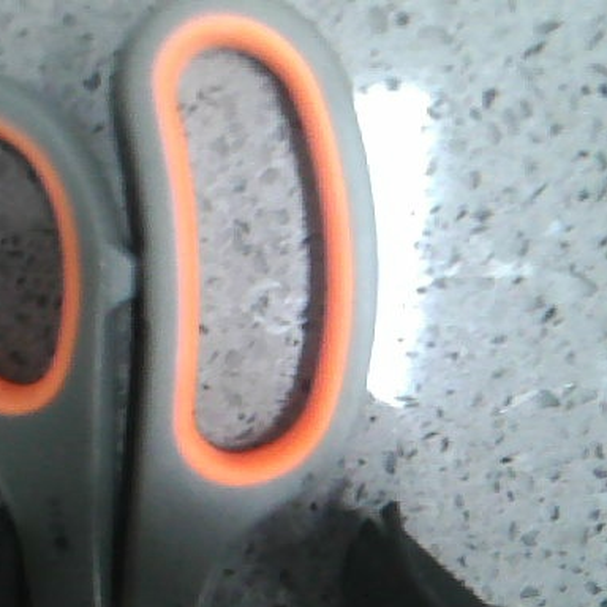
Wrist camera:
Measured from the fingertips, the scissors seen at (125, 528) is 1.1 centimeters away.
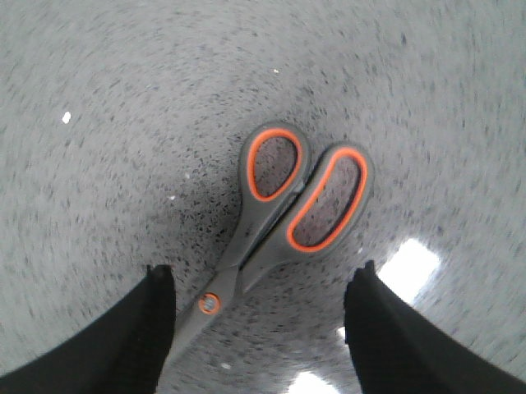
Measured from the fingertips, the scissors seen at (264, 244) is 10.8 centimeters away.
